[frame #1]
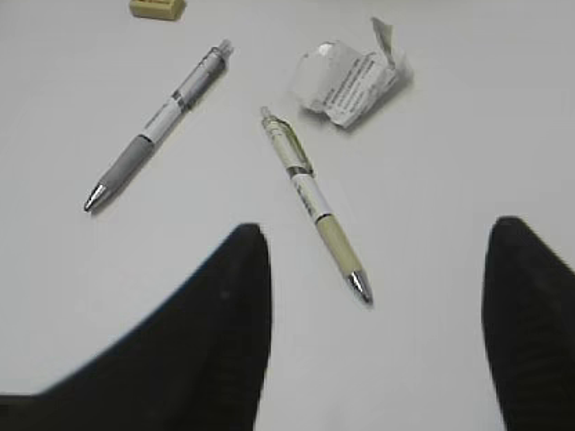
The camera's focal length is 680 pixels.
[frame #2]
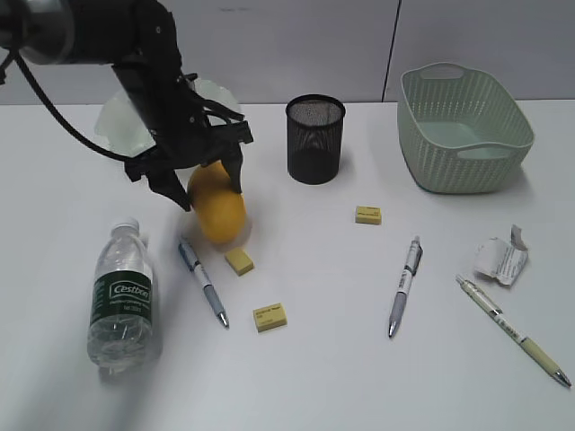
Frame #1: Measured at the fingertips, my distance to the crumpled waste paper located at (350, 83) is 31.0 centimeters.
